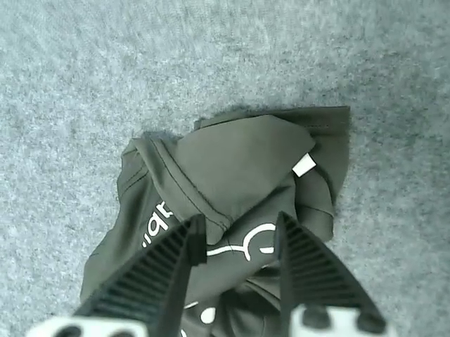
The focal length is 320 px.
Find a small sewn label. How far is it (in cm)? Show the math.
Location: (306, 163)
Opposite edges: (296, 174), (312, 158)
Size in the image = √((312 − 296)² + (174 − 158)²) = 23 px
True size ≈ 1.4 cm
Depth = focal length × true size / size in the image = 320 × 1.4 / 23 = 19.5 cm
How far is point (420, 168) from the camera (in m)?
0.211
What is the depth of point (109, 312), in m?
0.082
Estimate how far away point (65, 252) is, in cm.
26.8
